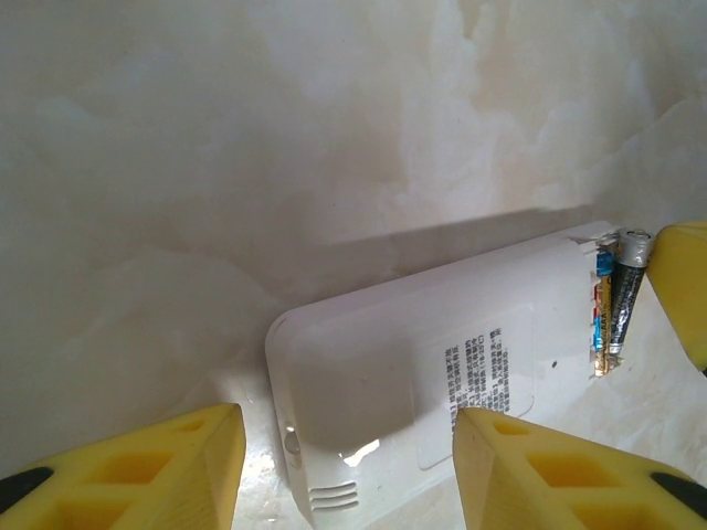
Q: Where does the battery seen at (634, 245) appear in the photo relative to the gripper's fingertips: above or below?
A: above
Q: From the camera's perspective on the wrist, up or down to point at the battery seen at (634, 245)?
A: up
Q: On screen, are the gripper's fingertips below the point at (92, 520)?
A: no
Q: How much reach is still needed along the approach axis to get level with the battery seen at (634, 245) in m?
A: approximately 0.055 m
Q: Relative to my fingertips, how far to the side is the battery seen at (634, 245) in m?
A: right by 0.088 m
